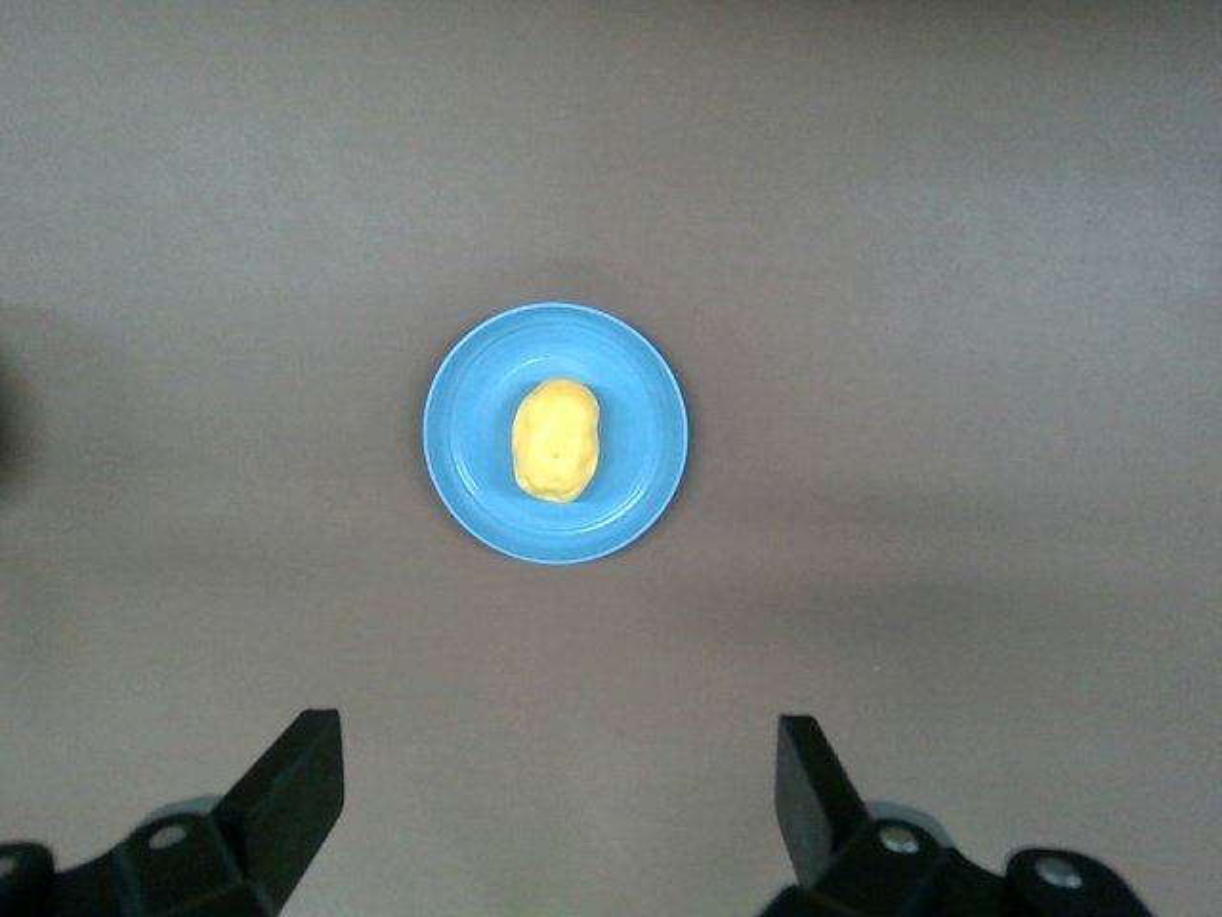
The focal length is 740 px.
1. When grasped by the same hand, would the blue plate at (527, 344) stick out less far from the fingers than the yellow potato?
no
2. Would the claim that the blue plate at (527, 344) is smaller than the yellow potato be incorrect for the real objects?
yes
